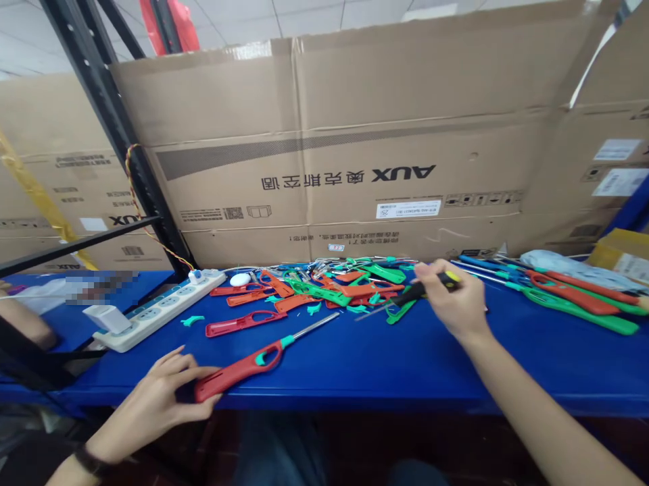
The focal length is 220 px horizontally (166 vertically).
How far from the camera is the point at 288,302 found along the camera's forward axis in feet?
1.520

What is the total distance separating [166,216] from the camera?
523 mm

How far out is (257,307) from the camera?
0.452 metres

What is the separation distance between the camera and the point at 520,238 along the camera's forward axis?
2.164 feet

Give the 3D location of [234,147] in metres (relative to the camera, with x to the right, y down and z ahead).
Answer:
(-0.199, -0.278, 0.452)

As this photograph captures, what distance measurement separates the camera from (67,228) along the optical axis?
532 mm

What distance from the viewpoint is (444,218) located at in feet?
1.920

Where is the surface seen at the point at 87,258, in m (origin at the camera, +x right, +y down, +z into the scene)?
(-0.768, 0.067, 0.598)

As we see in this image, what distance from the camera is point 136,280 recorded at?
1.895 ft

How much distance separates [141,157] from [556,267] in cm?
101.7

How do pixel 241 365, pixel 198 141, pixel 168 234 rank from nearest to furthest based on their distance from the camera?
1. pixel 241 365
2. pixel 198 141
3. pixel 168 234

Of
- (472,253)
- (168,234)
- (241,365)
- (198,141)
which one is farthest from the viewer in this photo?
(472,253)

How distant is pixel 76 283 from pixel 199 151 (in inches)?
23.29

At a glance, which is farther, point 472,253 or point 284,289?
point 472,253

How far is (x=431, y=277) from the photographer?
9.73 inches

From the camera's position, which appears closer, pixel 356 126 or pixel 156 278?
pixel 356 126

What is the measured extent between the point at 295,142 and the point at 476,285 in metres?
0.456

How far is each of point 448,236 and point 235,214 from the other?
1.832 ft

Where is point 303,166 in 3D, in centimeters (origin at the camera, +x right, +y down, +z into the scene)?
(-5.0, -22.6, 48.3)

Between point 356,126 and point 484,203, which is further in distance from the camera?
point 484,203

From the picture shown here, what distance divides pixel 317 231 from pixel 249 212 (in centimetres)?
18.9

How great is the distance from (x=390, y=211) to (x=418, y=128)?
22.3 cm

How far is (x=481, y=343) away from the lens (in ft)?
0.823
